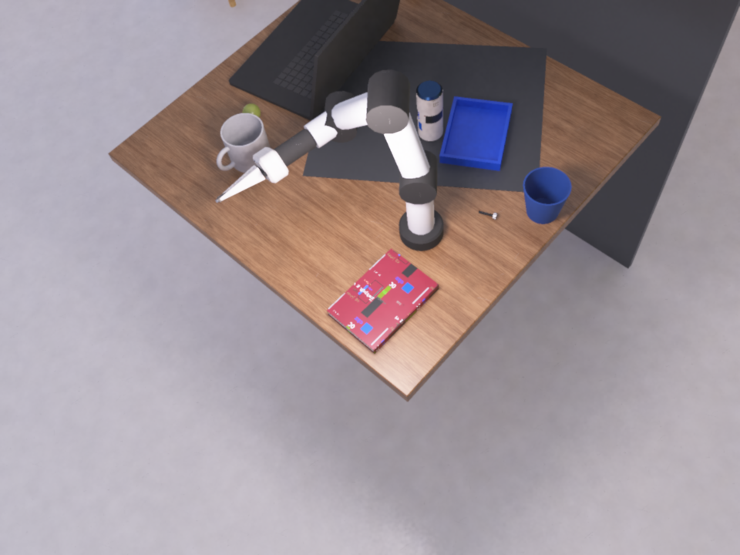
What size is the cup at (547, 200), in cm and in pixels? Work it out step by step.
Real size ≈ 10.8 cm
Opposite edges: (547, 166), (547, 223)
Size in the image = 223 − 166 = 57 px
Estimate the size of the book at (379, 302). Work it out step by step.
Real size ≈ 18.2 cm
Opposite edges: (350, 332), (416, 266)
Size in the image = √((416 − 350)² + (332 − 266)²) = 93 px
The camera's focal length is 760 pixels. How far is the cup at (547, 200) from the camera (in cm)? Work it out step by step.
Distance from the camera = focal length × real size ÷ size in the image = 760 × 10.8 ÷ 57 = 144.0 cm
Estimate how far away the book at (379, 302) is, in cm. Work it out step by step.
Distance from the camera = focal length × real size ÷ size in the image = 760 × 18.2 ÷ 93 = 148.7 cm
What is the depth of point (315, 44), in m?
1.777
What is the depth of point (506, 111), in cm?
163.7
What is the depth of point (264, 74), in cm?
174.6
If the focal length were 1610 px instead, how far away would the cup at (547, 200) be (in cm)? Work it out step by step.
Distance from the camera = focal length × real size ÷ size in the image = 1610 × 10.8 ÷ 57 = 305.1 cm
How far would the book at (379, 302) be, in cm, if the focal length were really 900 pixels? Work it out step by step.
Distance from the camera = focal length × real size ÷ size in the image = 900 × 18.2 ÷ 93 = 176.1 cm
